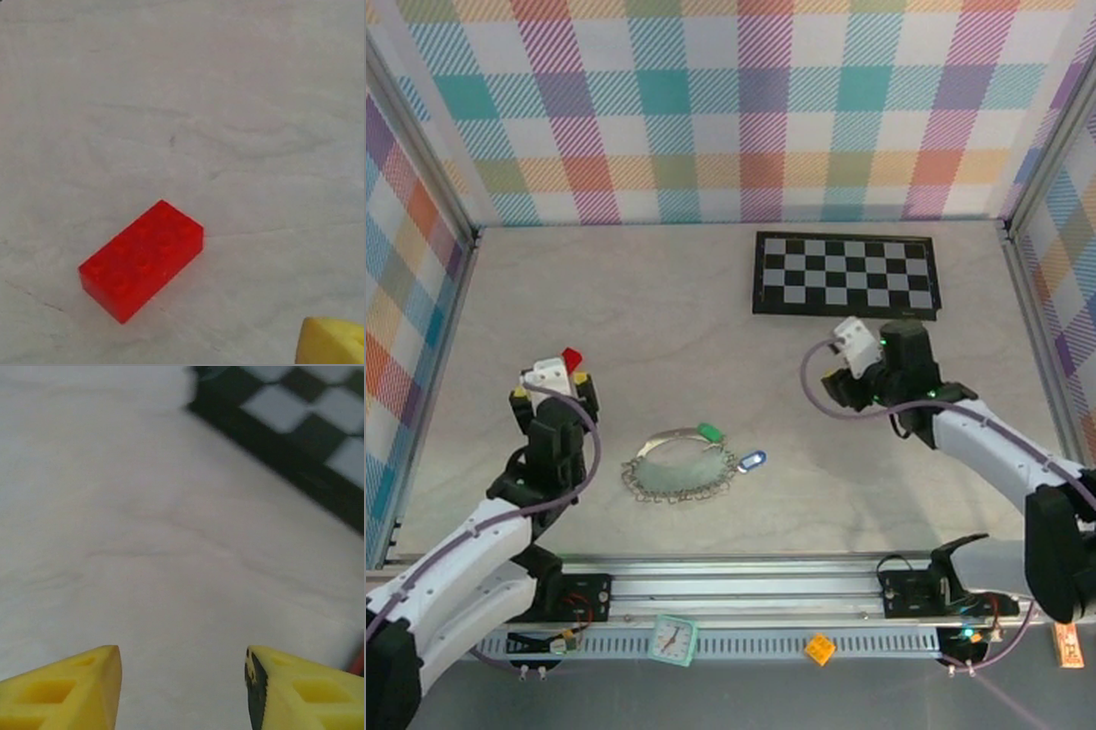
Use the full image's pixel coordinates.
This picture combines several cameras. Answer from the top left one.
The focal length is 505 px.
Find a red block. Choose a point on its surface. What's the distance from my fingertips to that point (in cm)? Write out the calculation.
Where the fingertips would meet: at (118, 347), depth ≈ 9.3 cm
Red block: at (142, 259), depth ≈ 25.1 cm
Ahead = object depth - fingertip depth = 25.1 - 9.3 = 15.8 cm
Right of the fingertips ≈ 1.3 cm
Down from the fingertips ≈ 1.6 cm
Straight-line distance = √(ahead² + right² + down²) = √(15.8² + 1.3² + 1.6²) = 15.9 cm
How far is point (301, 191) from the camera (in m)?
0.302
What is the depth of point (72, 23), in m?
0.479
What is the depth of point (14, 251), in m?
0.290
